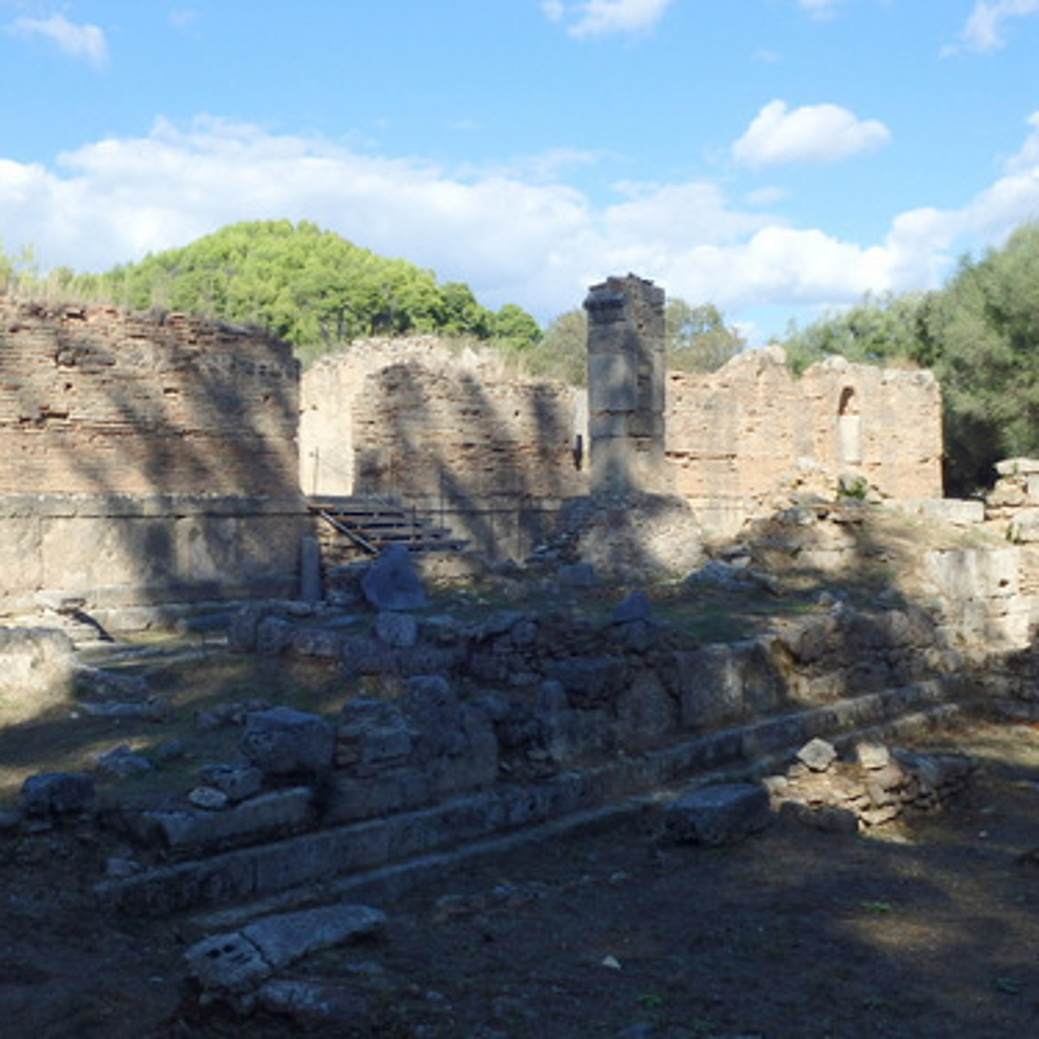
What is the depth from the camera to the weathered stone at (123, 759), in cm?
680.9
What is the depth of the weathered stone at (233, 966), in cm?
466.8
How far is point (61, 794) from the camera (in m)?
5.844
